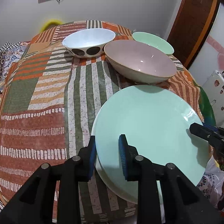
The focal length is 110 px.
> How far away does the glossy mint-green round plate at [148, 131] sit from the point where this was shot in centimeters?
14.6 cm
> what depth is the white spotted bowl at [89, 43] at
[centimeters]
27.0 cm
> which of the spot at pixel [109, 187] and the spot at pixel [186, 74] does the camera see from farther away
The spot at pixel [186, 74]
